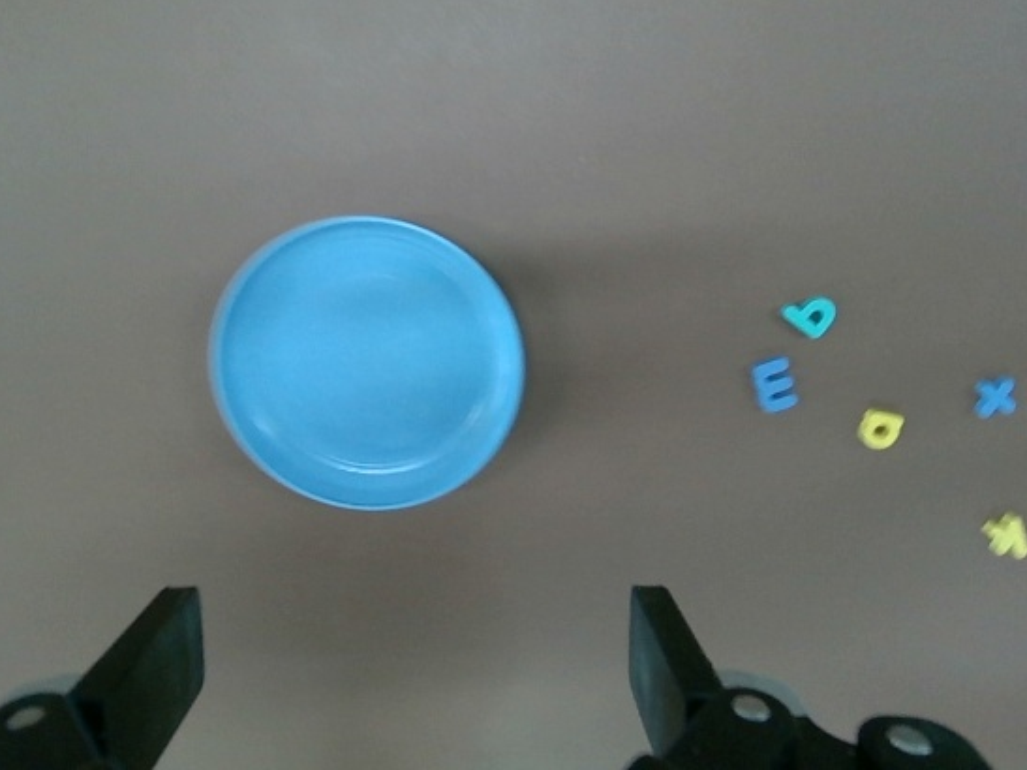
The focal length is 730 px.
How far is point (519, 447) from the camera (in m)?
0.51
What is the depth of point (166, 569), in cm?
53.0
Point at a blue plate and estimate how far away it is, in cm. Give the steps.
Location: (368, 355)
Edges: (211, 363), (522, 363)
Span in the image = 522 − 211 = 311 px
Actual span ≈ 20.0 cm
Distance from the camera = focal length × actual span ÷ span in the image = 730 × 20.0 ÷ 311 = 46.9 cm
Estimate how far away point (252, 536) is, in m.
0.52
